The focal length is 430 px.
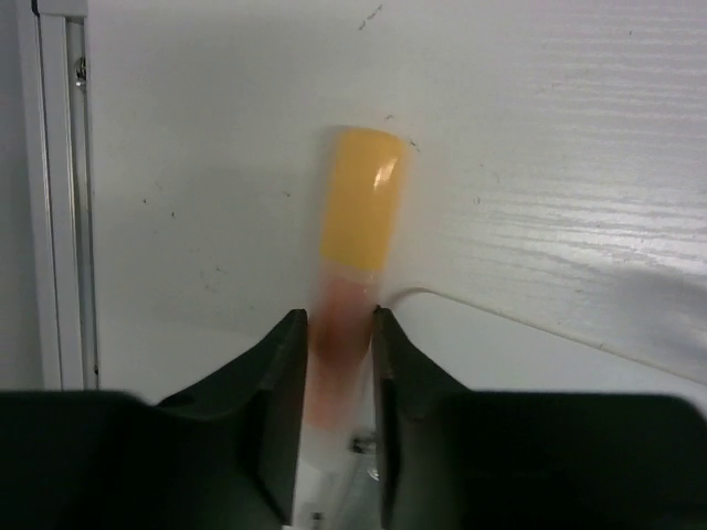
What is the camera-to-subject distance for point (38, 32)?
0.512 feet

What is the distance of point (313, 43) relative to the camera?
0.136 m

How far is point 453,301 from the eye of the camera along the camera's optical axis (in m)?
0.147

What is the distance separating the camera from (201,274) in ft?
0.515

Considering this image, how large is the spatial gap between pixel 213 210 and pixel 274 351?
7.0 cm

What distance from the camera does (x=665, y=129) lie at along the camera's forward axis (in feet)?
0.419

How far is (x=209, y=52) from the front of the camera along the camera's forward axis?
0.461 ft

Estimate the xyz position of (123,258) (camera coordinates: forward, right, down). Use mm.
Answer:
(160, -87, -5)

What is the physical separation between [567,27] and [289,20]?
0.084m

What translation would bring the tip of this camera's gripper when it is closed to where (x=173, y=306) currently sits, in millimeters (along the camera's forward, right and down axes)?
(12, -63, -3)

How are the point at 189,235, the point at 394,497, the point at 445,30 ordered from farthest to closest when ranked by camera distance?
1. the point at 189,235
2. the point at 445,30
3. the point at 394,497

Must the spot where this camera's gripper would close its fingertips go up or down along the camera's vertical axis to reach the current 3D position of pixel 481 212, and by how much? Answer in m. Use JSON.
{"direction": "up", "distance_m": 0.035}

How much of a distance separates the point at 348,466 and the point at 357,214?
9.7 centimetres

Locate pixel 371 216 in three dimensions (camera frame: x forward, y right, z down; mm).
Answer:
(138, 5, -17)

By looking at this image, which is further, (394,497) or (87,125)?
(87,125)

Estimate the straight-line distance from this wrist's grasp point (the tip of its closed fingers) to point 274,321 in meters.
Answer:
0.025

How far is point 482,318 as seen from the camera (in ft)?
0.480

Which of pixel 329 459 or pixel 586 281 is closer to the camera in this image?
pixel 586 281

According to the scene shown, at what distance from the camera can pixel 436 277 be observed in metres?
0.146

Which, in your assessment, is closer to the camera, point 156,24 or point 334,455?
point 156,24

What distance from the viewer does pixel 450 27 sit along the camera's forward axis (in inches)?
5.11

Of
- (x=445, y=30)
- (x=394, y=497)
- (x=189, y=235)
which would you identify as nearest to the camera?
(x=394, y=497)

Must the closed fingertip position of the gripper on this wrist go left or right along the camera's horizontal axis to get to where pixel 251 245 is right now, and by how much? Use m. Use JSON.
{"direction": "left", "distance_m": 0.031}

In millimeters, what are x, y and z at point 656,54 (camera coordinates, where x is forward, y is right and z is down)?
(124, 87, -63)

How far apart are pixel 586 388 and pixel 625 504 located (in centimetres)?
13.5

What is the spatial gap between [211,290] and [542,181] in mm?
119
